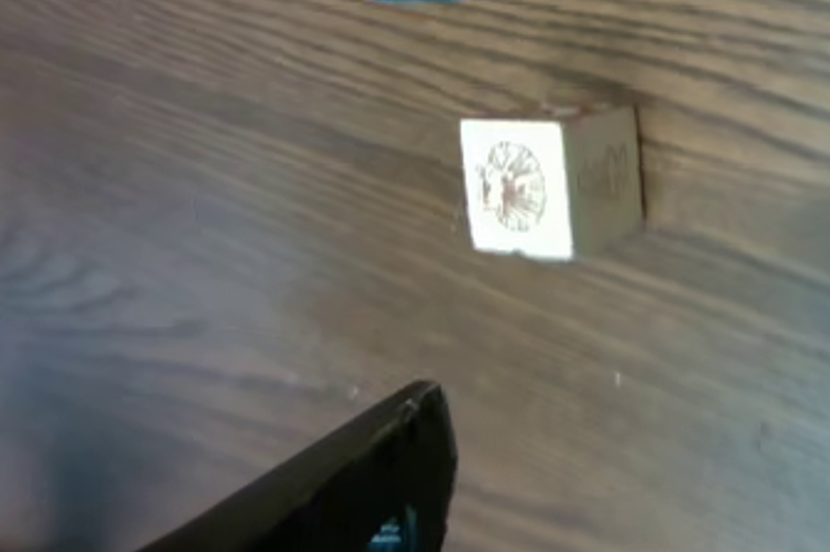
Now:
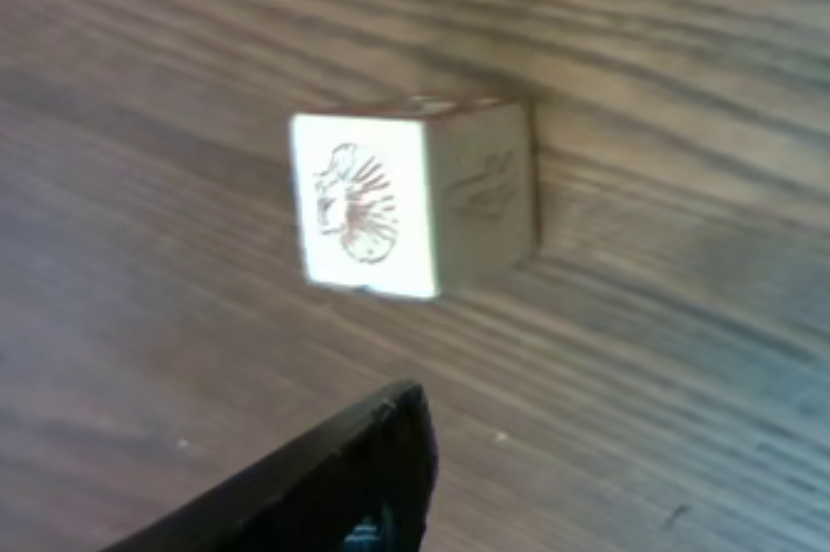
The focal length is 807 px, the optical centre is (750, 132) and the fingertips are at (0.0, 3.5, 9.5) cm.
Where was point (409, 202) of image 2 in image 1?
[554, 185]
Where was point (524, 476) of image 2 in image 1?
[638, 408]
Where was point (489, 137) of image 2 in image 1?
[607, 133]
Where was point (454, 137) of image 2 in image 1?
[583, 134]
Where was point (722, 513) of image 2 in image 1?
[795, 430]
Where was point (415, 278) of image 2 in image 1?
[557, 243]
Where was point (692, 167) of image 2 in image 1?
[764, 152]
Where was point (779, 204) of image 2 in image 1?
out of view
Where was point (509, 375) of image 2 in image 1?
[621, 325]
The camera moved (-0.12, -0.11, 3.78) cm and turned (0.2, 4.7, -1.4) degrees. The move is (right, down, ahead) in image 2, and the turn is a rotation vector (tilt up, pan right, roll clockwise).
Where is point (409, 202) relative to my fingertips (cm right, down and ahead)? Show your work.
In image 1: (554, 185)
Lens distortion: small
Corrected for the turn = (554, 185) rotated by (-0.2, -4.7, 1.4) degrees = (481, 183)
Parallax in x = 481 - 409 = 72 px
Pixels from centre = 481 - 750 = -269 px
Depth = (focal length · move right - pixels from centre · move ahead) / parallax = (807 · (-0.12) - (-269) · 3.78) / 72 = (-96.84 - (-1016.82)) / 72 = 919.98 / 72 = 12.8 cm
Right of the camera = (x - centre x) · depth / focal length = (409 - 750) · 12.8 / 807 = -5.4 cm
Down from the camera = (y - centre y) · depth / focal length = (202 - 132) · 12.8 / 807 = 1.1 cm
From the fingertips = (right, down, depth) - fingertips = (-5.4, 1.1, 12.8) - (0.0, 3.5, 9.5) = (-5.4, -2.4, 3.3) cm
Would the fingertips close on that exact spot? no
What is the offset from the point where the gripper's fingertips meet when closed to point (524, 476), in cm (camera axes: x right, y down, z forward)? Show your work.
In image 1: (638, 408)
Lens distortion: small
Corrected for the turn = (638, 408) rotated by (-0.2, -4.7, 1.4) degrees = (563, 412)
Parallax in y = 412 - 476 = -64 px
Pixels from centre = 412 - 132 = 280 px
Depth = (focal length · move down - pixels from centre · move ahead) / parallax = (807 · (-0.11) - 280 · 3.78) / (-64) = (-88.77 - 1058.4) / (-64) = -1147.17 / (-64) = 17.9 cm
Right of the camera = (x - centre x) · depth / focal length = (524 - 750) · 17.9 / 807 = -5.0 cm
Down from the camera = (y - centre y) · depth / focal length = (476 - 132) · 17.9 / 807 = 7.6 cm
From the fingertips = (right, down, depth) - fingertips = (-5.0, 7.6, 17.9) - (0.0, 3.5, 9.5) = (-5.0, 4.1, 8.4) cm
Would the fingertips close on that exact spot? no
